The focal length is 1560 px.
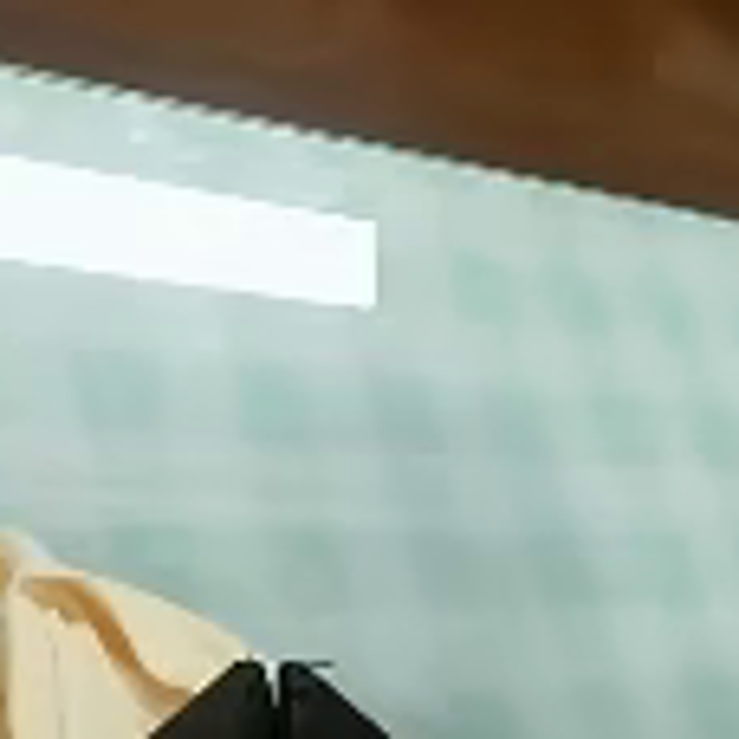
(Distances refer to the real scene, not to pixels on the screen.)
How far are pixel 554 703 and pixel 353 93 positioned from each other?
0.302m

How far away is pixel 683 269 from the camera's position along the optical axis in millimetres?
917

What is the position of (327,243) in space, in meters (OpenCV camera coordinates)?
(-0.020, -0.059, 0.737)

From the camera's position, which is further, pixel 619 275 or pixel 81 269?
pixel 619 275

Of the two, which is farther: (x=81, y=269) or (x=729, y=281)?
(x=729, y=281)

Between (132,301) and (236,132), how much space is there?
0.414 ft

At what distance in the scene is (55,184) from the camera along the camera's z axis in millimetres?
652

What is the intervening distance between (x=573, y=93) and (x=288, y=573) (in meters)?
0.312

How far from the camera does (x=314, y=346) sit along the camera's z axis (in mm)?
701

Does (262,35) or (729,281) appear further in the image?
(729,281)

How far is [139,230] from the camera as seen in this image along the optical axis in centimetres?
66.9

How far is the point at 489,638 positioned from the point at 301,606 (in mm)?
101

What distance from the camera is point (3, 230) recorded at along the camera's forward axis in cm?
62.4

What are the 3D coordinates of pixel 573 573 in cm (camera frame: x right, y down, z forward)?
(9.6, 9.7, 73.6)

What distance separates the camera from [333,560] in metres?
0.649

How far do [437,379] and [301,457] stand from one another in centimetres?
10.3

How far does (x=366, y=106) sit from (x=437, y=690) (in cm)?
28.9

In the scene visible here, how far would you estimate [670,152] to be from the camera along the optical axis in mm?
882

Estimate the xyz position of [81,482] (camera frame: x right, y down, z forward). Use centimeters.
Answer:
(-11.0, 4.3, 58.9)

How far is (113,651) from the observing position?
20.95 inches

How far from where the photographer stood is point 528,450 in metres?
0.757
